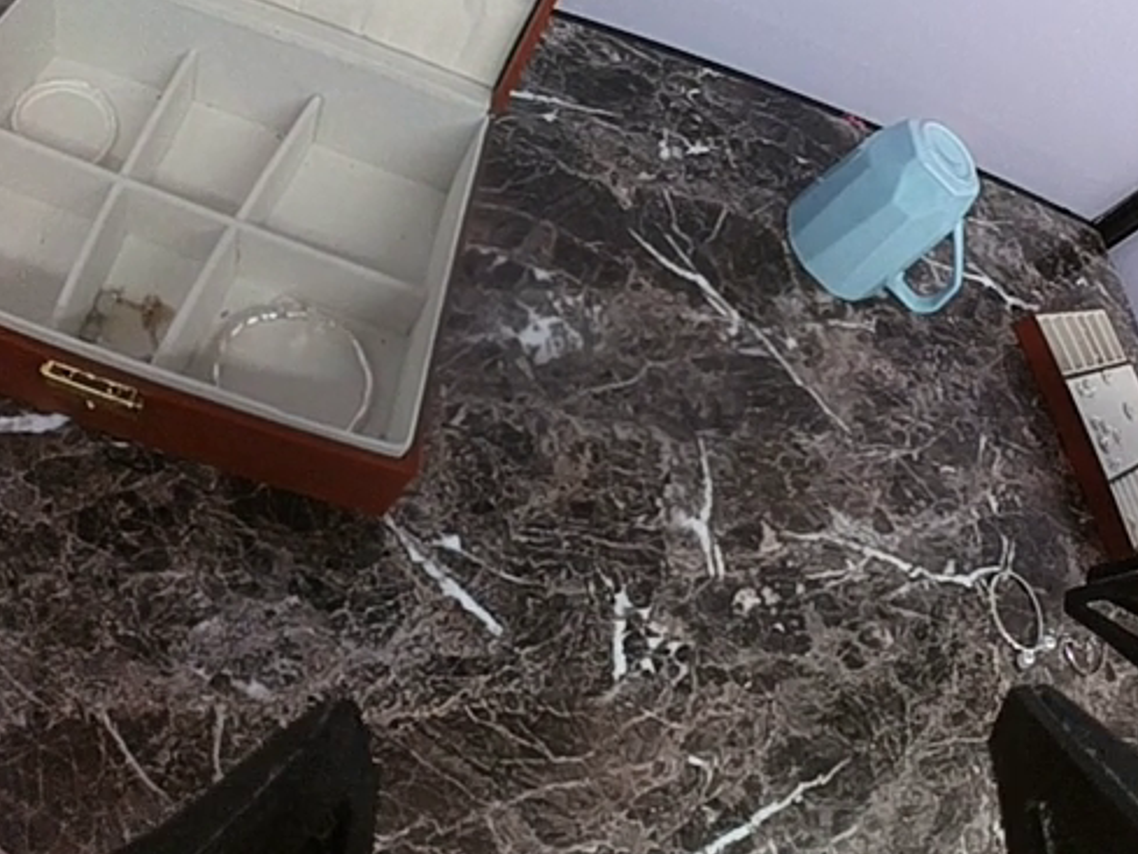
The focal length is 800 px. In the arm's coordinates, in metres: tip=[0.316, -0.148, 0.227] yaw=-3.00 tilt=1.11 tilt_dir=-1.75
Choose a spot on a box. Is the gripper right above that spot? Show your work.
Box: at (215, 133)
Going straight down, the gripper lands at: (369, 764)
Error right in the image: about -0.126 m
Error up in the image: about 0.250 m
Image right, in the arm's axes = (cos(yaw), sin(yaw)) = (cos(-3.00), sin(-3.00)) = (-0.990, -0.141)
Image up, in the arm's axes = (-sin(yaw), cos(yaw)) = (0.141, -0.990)
Move = error right * image right + error up * image up = -0.126 * (-0.990, -0.141) + 0.250 * (0.141, -0.990) = (0.160, -0.230) m
New position = tip + move = (0.316, -0.148) + (0.160, -0.230) = (0.476, -0.378) m
Length of the move = sqrt(0.160^2 + (-0.230)^2) = 0.280 m
Lined up (within 0.02 m)? 0.280 >= 0.02, so no
